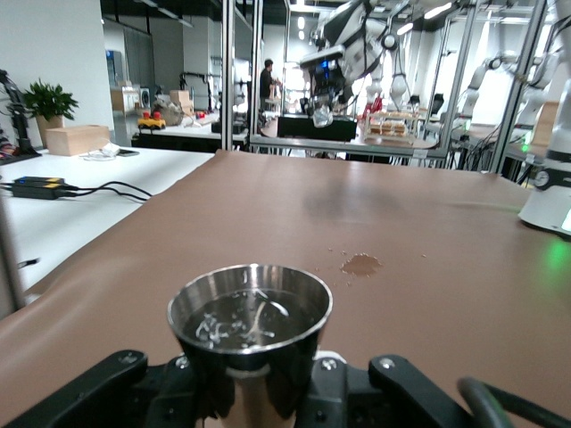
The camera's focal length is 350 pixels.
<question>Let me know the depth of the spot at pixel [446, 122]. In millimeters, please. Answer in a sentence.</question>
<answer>The spot at pixel [446, 122] appears at a camera distance of 2002 mm.</answer>
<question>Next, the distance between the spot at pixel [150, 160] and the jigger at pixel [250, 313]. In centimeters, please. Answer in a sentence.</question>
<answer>As the crow flies, the spot at pixel [150, 160] to the jigger at pixel [250, 313] is 129.2 cm.</answer>
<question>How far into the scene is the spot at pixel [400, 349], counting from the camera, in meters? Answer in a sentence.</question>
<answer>The spot at pixel [400, 349] lies at roughly 0.411 m from the camera.</answer>
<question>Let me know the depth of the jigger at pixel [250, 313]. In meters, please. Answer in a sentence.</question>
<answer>The estimated depth of the jigger at pixel [250, 313] from the camera is 0.172 m.</answer>
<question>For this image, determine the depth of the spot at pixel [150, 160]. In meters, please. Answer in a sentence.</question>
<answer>The spot at pixel [150, 160] sits 1.328 m from the camera.</answer>
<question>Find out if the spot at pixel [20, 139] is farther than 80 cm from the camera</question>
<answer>yep</answer>
